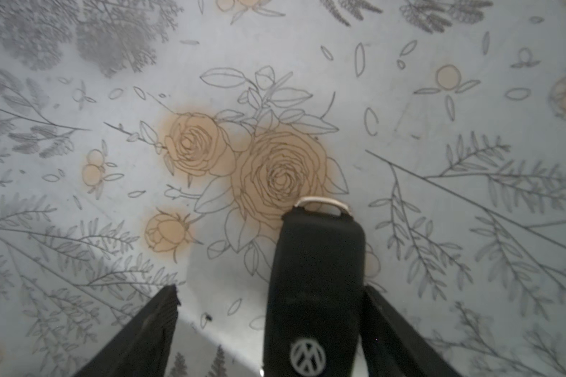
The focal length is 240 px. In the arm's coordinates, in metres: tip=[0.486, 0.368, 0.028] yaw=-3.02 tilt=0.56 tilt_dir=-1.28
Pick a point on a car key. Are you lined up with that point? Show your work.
Car key: pixel (316, 281)
Spot straight below the gripper: (268, 299)
Error right in the picture ≈ 0.017 m
Error up in the picture ≈ 0.012 m
Picture right, in the arm's axes = (cos(yaw), sin(yaw)) = (cos(-3.02), sin(-3.02)) = (-0.993, -0.121)
Picture up, in the arm's axes = (-sin(yaw), cos(yaw)) = (0.121, -0.993)
Move = error right · picture right + error up · picture up = 0.017 · (-0.993, -0.121) + 0.012 · (0.121, -0.993) = (-0.015, -0.014) m
Target = tip + move = (0.486, 0.368) + (-0.015, -0.014) = (0.471, 0.354) m
Length of the move = √((-0.015)² + (-0.014)²) = 0.021 m
Lined up (within 0.02 m)? 0.021 ≥ 0.02, so no
